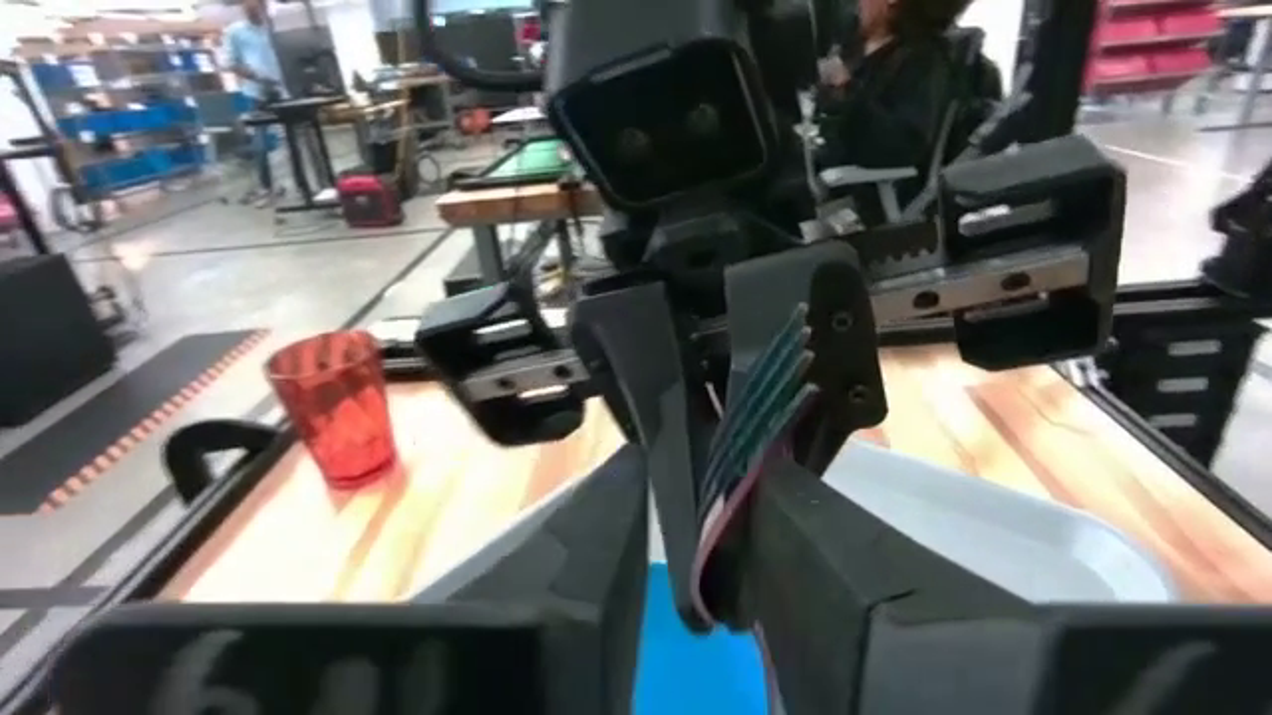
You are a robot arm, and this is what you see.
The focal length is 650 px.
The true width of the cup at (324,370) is 7.6 centimetres.
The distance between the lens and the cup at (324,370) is 50.9 centimetres.
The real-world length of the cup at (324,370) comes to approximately 13.3 centimetres.
